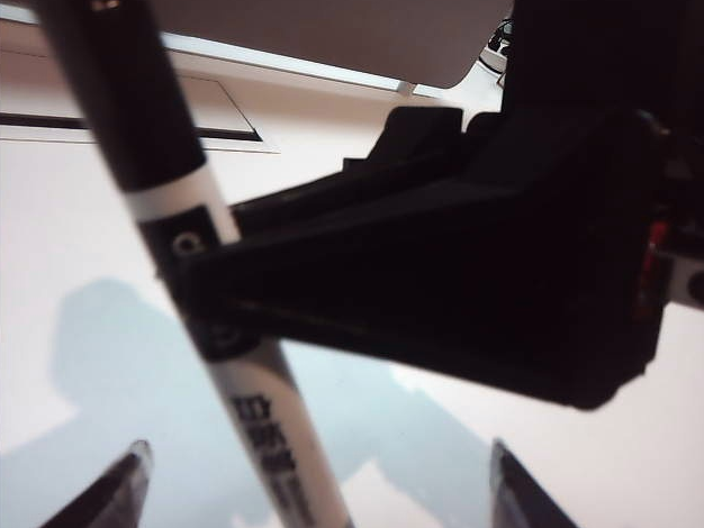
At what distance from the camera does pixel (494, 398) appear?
Roughly 34.5 centimetres
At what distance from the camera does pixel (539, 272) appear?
Roughly 10.2 centimetres
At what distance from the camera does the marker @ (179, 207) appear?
Roughly 7.9 centimetres
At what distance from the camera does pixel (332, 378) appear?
Roughly 29.4 centimetres
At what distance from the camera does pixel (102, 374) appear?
Roughly 23.6 centimetres
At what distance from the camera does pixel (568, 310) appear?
Roughly 10.3 centimetres
